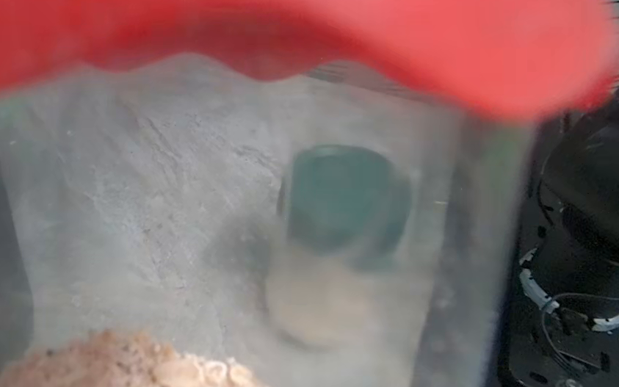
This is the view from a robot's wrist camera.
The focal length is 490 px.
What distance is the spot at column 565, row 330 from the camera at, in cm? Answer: 41.2 centimeters
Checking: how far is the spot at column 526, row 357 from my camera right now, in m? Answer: 0.392 meters
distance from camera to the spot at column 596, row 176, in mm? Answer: 368 millimeters
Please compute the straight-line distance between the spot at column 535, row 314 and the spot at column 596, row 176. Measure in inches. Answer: 4.2 inches
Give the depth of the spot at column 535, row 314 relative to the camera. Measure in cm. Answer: 42.1 centimeters
